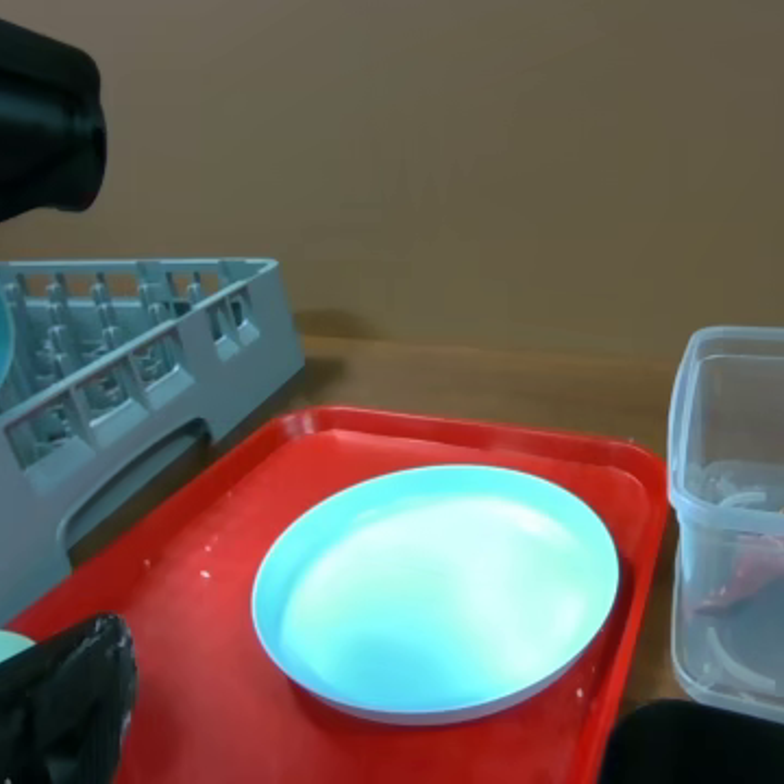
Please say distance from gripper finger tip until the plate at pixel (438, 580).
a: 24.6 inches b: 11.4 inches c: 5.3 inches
b
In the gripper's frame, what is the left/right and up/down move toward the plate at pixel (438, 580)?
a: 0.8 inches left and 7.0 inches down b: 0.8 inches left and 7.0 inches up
a
